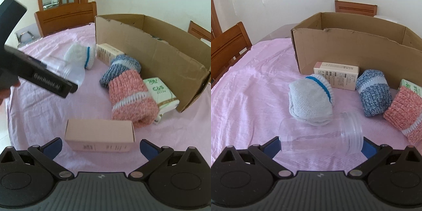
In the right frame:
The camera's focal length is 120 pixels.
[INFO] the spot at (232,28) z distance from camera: 408 millimeters
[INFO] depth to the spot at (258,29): 1181 millimeters
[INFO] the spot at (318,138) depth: 113 millimeters
